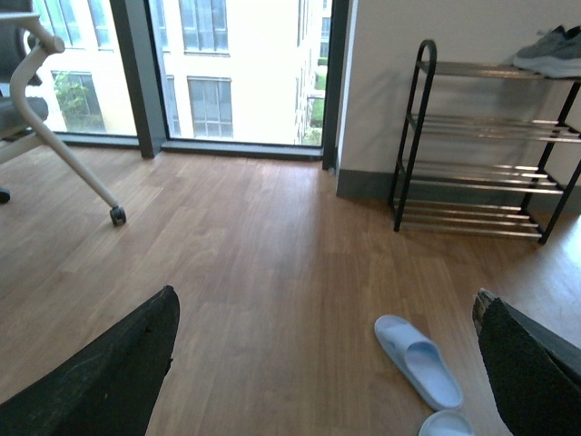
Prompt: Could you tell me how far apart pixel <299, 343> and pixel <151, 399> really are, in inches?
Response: 26.9 inches

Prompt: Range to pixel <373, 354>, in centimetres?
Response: 71.6 centimetres

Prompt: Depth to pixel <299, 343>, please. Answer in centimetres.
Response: 73.6 centimetres

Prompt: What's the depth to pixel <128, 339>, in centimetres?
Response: 7.7 centimetres

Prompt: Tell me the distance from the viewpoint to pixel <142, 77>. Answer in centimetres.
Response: 145.5 centimetres

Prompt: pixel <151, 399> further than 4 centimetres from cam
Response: yes

